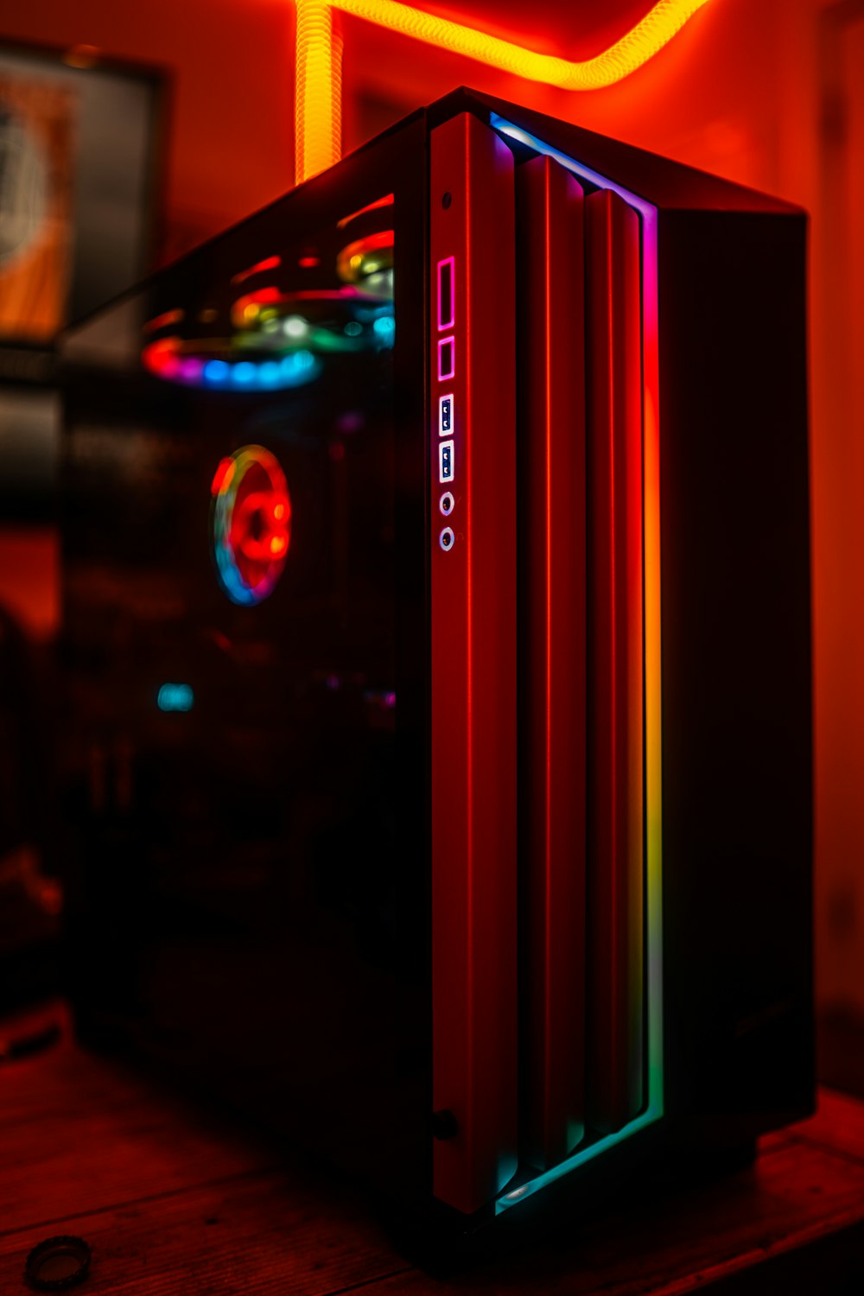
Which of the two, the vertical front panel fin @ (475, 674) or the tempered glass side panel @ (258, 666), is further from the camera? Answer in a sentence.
From the camera's viewpoint, the farther of the vertical front panel fin @ (475, 674) and the tempered glass side panel @ (258, 666) is the tempered glass side panel.
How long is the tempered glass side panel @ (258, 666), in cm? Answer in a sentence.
The longest measurement of the tempered glass side panel @ (258, 666) is around 43.2 centimetres.
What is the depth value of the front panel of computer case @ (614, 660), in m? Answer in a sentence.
In camera coordinates, the front panel of computer case @ (614, 660) has a depth of 0.581 metres.
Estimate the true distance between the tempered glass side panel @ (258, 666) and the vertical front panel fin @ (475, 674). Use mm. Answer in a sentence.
The tempered glass side panel @ (258, 666) and the vertical front panel fin @ (475, 674) are 185 millimetres apart.
